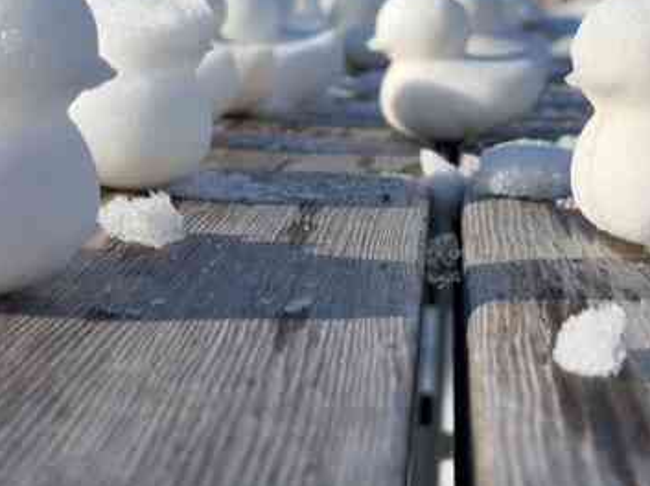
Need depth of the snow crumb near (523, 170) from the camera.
46.0 cm
